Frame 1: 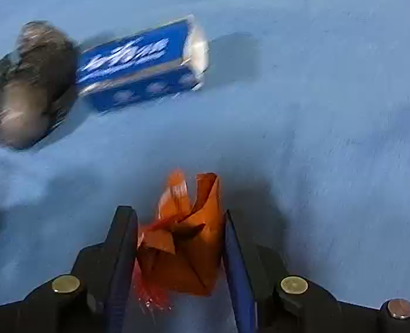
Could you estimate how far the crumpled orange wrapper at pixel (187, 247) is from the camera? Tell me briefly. About 0.116 metres from the camera.
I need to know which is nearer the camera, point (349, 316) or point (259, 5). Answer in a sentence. It looks like point (349, 316) is nearer.
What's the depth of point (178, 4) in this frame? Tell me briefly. About 0.335 metres from the camera.
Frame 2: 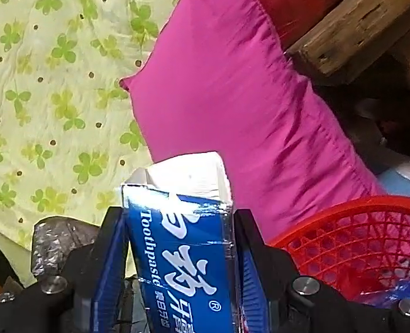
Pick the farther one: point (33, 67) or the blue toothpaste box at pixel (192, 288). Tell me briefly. Farther: point (33, 67)
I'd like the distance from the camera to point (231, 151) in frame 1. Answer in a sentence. That's 0.212 metres.
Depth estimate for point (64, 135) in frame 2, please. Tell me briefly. 1.134 metres from the camera.
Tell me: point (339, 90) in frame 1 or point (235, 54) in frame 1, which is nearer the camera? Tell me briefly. Point (339, 90) in frame 1, it seems.
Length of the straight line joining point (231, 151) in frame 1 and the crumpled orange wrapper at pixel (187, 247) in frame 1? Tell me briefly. Close to 0.105 metres.
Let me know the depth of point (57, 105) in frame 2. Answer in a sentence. It's 1.118 metres away.
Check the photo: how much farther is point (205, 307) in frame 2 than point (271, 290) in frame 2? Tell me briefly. Approximately 0.022 metres.
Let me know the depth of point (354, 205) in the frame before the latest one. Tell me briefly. Around 0.172 metres.
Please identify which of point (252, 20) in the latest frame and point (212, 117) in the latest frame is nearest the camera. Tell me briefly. Point (252, 20) in the latest frame.
